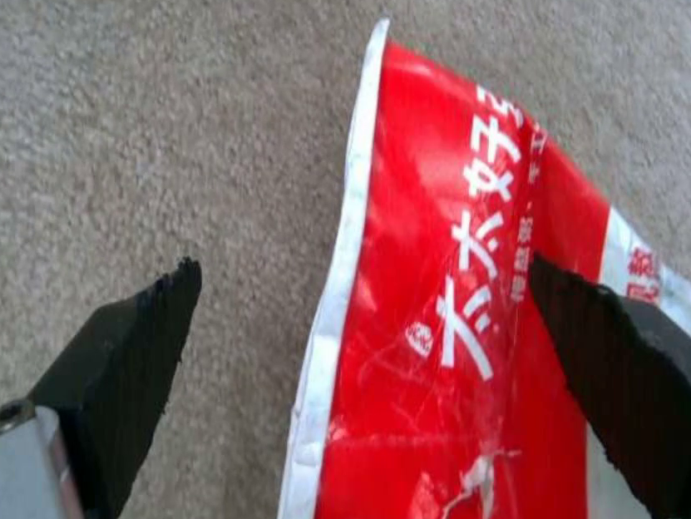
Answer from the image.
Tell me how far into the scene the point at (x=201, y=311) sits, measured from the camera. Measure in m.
About 0.13 metres.
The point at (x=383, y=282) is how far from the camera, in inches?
Roughly 6 inches.
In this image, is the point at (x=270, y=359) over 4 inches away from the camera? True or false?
True
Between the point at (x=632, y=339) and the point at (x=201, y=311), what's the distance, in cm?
Around 12 centimetres.
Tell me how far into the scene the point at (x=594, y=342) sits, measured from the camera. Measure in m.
Depth: 0.10 metres.
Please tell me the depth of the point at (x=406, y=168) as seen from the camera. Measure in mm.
The camera is 154 millimetres from the point at (x=406, y=168).
